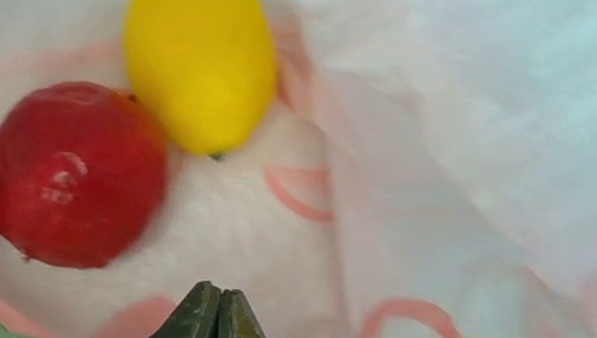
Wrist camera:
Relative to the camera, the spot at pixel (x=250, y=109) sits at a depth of 260 millimeters.
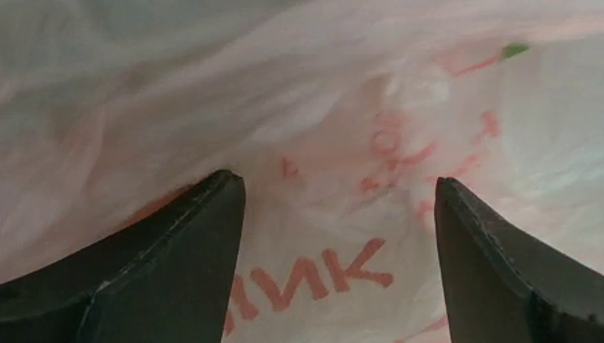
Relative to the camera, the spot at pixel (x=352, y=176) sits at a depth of 186 millimeters.
